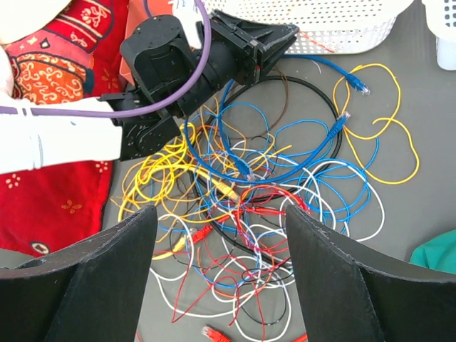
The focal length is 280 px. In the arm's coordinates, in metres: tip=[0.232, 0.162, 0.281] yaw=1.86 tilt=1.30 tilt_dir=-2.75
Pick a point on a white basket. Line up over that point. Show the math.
White basket: at (338, 26)
Where the gripper would land: (292, 261)
Error right in the image ≈ 0.103 m
Error up in the image ≈ 0.293 m
Image right, in the arm's axes = (cos(yaw), sin(yaw)) = (cos(1.86), sin(1.86)) = (-0.285, 0.958)
Image up, in the arm's axes = (-sin(yaw), cos(yaw)) = (-0.958, -0.285)
Move = error right * image right + error up * image up = 0.103 * (-0.285, 0.958) + 0.293 * (-0.958, -0.285) = (-0.310, 0.015) m
Target = tip + move = (0.232, 0.162) + (-0.310, 0.015) = (-0.078, 0.177) m
Distance to move = sqrt((-0.310)^2 + 0.015^2) = 0.310 m
Lined up before the move (within 0.02 m)? 0.310 >= 0.02, so no
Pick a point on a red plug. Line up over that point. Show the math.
Red plug: at (208, 330)
Where the gripper would land: (292, 261)
Error right in the image ≈ -0.122 m
Error up in the image ≈ -0.088 m
Image right, in the arm's axes = (cos(yaw), sin(yaw)) = (cos(1.86), sin(1.86)) = (-0.285, 0.958)
Image up, in the arm's axes = (-sin(yaw), cos(yaw)) = (-0.958, -0.285)
Move = error right * image right + error up * image up = -0.122 * (-0.285, 0.958) + (-0.088) * (-0.958, -0.285) = (0.119, -0.092) m
Target = tip + move = (0.232, 0.162) + (0.119, -0.092) = (0.351, 0.070) m
Distance to move = sqrt(0.119^2 + (-0.092)^2) = 0.150 m
Lined up before the move (within 0.02 m)? 0.150 >= 0.02, so no
